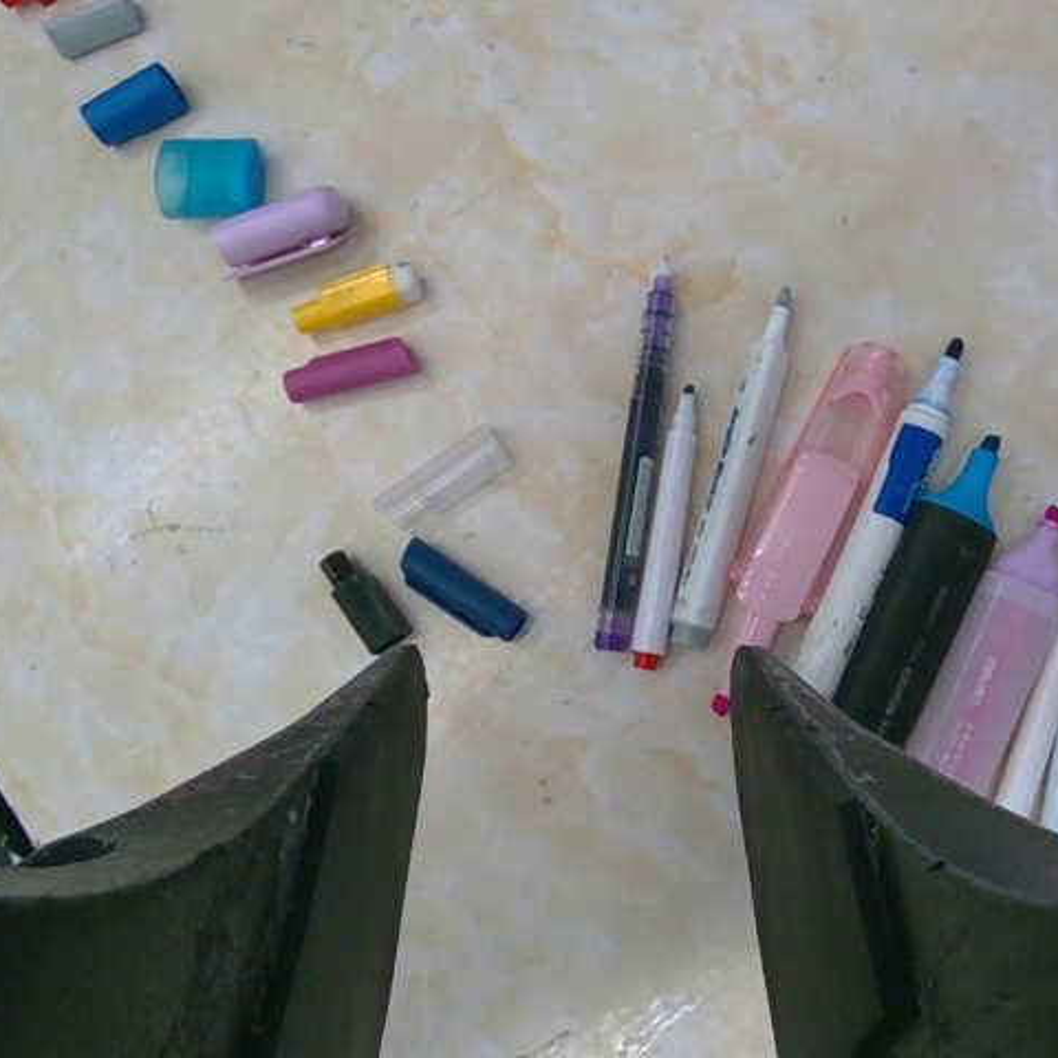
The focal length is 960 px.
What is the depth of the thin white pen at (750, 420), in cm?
28.9
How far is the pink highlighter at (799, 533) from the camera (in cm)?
28.2
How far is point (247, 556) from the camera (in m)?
0.304
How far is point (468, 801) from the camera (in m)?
0.286
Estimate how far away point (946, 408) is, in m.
0.275
